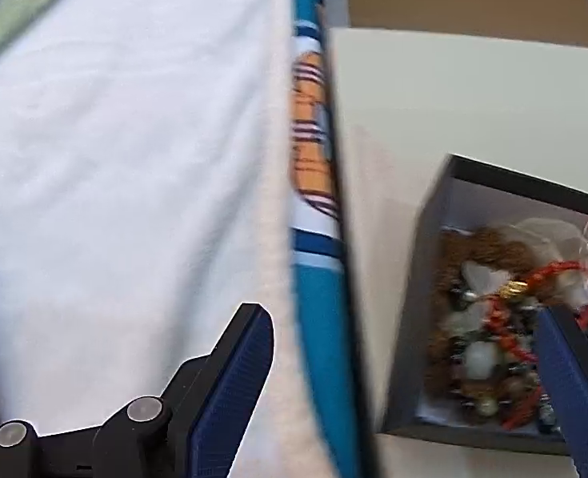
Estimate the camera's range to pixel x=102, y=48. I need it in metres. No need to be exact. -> 0.30 metres
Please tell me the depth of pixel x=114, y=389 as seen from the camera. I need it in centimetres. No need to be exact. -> 21 centimetres
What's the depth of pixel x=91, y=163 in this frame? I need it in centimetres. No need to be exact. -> 27 centimetres
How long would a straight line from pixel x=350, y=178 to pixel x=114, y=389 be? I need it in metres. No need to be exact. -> 0.17 metres
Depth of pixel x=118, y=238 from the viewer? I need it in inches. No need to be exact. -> 10 inches
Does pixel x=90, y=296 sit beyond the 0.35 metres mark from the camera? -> nope
